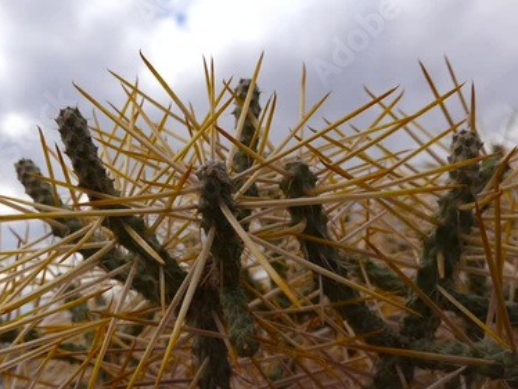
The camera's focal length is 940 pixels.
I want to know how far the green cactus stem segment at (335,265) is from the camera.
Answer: Close to 34.1 centimeters.
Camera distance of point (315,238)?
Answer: I'd say 32.9 centimeters.
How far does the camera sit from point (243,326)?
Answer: Around 30.6 centimeters.
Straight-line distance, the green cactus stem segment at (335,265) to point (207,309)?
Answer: It comes to 4.9 centimeters.
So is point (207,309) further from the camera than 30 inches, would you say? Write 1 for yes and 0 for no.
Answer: 0
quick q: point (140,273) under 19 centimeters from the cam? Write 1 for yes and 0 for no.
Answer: 0
